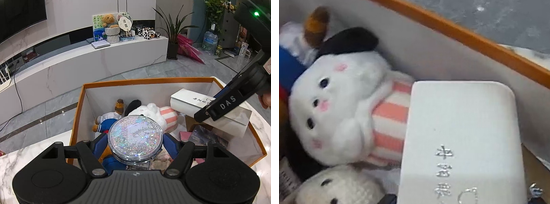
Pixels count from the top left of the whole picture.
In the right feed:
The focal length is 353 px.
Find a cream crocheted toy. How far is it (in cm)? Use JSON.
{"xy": [340, 190], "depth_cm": 20.5}
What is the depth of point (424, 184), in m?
0.133
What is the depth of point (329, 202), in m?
0.199
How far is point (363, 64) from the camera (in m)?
0.213
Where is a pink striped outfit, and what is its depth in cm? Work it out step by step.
Position in the image: (391, 121)
Edges: (383, 166), (395, 72)
Span in the image = √((395 − 383)² + (166 − 72)²) = 95 px
True span ≈ 6.1 cm
Depth = focal length × true span ÷ span in the image = 353 × 6.1 ÷ 95 = 22.7 cm
